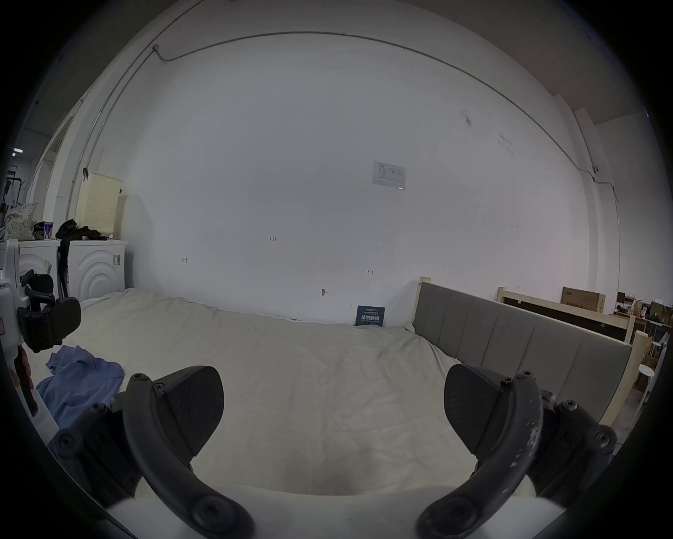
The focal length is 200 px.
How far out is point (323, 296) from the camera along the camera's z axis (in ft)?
3.924

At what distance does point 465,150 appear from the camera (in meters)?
1.194

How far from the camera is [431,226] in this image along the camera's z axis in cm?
121.5

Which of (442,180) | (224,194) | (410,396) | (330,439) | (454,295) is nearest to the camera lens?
(330,439)

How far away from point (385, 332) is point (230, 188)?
4.267 feet

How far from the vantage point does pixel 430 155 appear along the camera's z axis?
3.867 ft

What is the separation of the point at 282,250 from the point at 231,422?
958 millimetres

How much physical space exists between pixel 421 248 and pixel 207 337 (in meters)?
1.279

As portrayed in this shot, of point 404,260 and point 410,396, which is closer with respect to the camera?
point 410,396

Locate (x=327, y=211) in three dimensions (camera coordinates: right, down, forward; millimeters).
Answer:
(-56, -354, 1160)

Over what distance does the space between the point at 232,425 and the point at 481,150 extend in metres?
2.200

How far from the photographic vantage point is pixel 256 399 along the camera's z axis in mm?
427

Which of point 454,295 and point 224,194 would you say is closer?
point 454,295

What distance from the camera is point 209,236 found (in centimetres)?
111.5

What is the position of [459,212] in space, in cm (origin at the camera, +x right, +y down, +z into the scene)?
(88.0, -41.2, 122.3)

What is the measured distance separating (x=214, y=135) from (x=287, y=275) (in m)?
1.180

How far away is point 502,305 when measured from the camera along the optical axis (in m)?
0.509

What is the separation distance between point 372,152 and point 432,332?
44.86 inches

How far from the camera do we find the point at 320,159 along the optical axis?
1.131 metres

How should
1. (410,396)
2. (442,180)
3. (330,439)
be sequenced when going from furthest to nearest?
1. (442,180)
2. (410,396)
3. (330,439)

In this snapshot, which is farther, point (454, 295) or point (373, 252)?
point (373, 252)

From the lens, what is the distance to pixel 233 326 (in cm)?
85.8

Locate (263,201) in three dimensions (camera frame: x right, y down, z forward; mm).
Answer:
(-452, -423, 1126)
